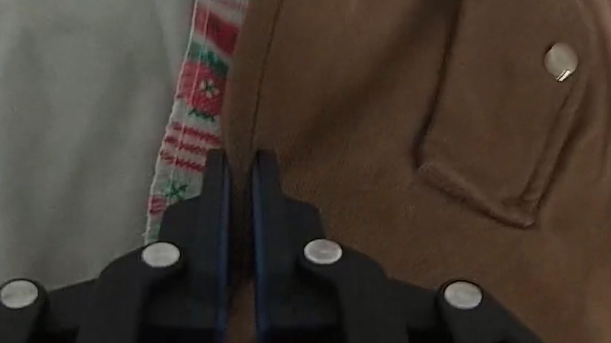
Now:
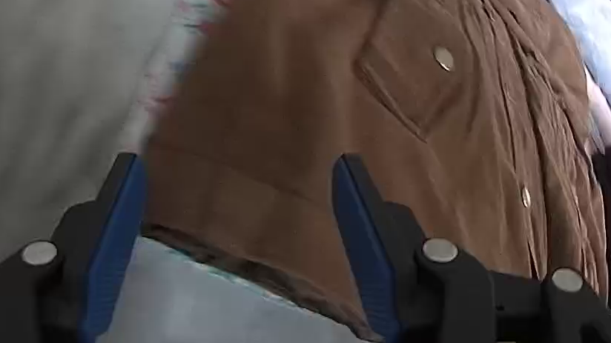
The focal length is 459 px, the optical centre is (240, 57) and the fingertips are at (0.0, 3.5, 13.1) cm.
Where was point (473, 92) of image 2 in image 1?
[606, 86]
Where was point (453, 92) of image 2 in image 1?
[580, 107]
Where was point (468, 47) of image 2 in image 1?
[586, 15]
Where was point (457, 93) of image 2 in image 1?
[586, 105]
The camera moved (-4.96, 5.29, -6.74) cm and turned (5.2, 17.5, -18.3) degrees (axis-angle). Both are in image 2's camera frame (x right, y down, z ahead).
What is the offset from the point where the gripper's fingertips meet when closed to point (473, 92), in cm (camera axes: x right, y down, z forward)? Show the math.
In image 1: (606, 86)
Lens distortion: too large to triangulate
Depth by eye ≈ 25.8 cm
Right of the camera ≈ 14.5 cm
Down from the camera ≈ 2.2 cm
From the fingertips = (right, down, depth) - fingertips = (14.5, 2.2, 25.8) - (0.0, 3.5, 13.1) = (14.5, -1.3, 12.7) cm
Between the fingers? no
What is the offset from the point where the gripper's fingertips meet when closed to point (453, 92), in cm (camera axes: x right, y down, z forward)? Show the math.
In image 1: (580, 107)
Lens distortion: too large to triangulate
Depth by eye ≈ 24.3 cm
Right of the camera ≈ 12.3 cm
Down from the camera ≈ 2.0 cm
From the fingertips = (right, down, depth) - fingertips = (12.3, 2.0, 24.3) - (0.0, 3.5, 13.1) = (12.3, -1.5, 11.2) cm
Between the fingers? no
